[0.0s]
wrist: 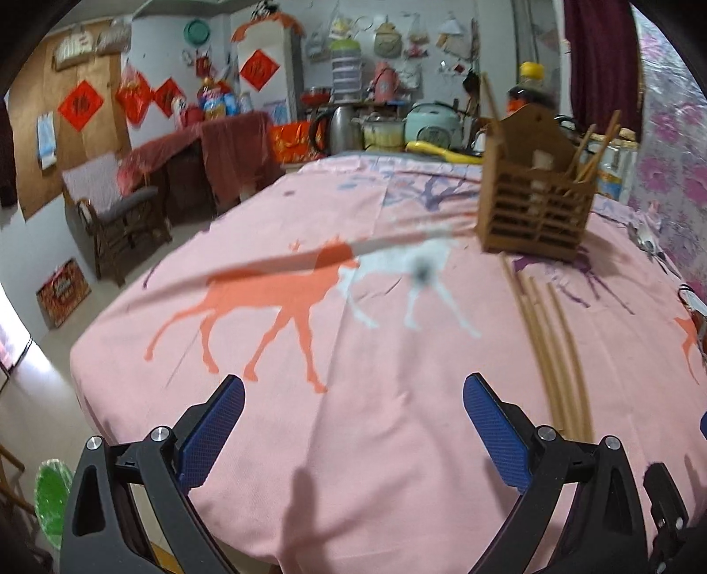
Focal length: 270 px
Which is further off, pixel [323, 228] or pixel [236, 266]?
pixel [323, 228]
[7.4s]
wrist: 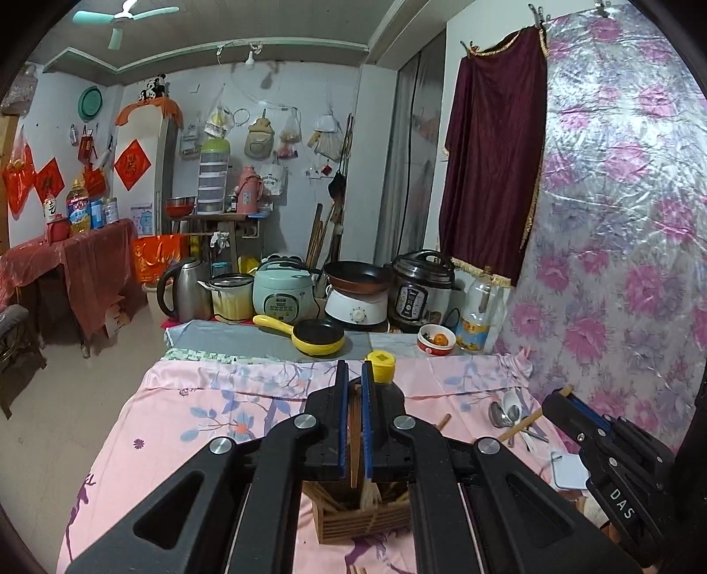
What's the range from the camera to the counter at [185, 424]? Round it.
0.42 m
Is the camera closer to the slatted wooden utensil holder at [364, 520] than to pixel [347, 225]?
yes
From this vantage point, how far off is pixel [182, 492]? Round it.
0.05 m
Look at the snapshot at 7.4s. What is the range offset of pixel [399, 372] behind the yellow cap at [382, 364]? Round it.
0.40 m
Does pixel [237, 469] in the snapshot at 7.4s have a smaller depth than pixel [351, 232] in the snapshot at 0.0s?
yes
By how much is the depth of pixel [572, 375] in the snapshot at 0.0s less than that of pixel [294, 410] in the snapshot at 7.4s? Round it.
0.36 m
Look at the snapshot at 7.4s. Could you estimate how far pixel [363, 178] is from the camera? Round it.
2.08 m
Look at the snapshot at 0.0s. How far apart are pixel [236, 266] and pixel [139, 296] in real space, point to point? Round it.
0.13 m
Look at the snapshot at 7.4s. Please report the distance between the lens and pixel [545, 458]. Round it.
0.40 m
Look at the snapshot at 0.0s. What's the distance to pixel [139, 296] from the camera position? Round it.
0.25 m
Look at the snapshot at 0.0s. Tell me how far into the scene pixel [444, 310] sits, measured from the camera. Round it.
0.23 m
